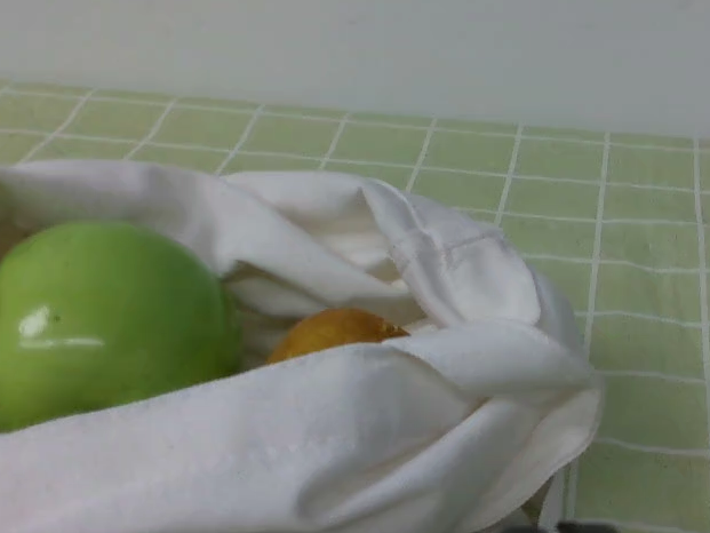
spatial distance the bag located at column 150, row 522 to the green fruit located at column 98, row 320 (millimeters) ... 81
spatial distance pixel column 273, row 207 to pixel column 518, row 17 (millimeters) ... 282
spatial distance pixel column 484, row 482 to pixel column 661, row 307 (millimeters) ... 220
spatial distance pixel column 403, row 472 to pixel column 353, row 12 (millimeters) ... 403
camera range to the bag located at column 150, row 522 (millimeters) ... 245
